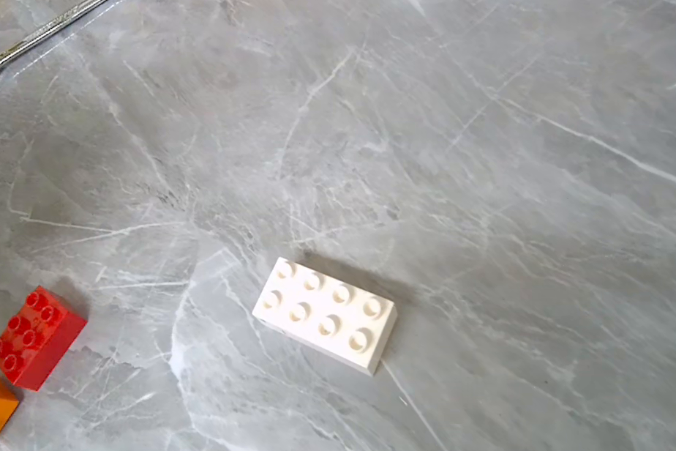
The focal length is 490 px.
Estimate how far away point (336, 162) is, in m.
0.294
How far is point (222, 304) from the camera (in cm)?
28.1
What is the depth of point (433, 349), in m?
0.236
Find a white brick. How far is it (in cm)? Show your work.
Location: (340, 319)
Endpoints: (265, 282), (385, 340)
Size in pixels = sqrt((385 - 265)^2 + (340 - 282)^2) = 133 px
Real size: about 6.6 cm
Depth = focal length * real size / size in pixels = 490 * 6.6 / 133 = 24.3 cm
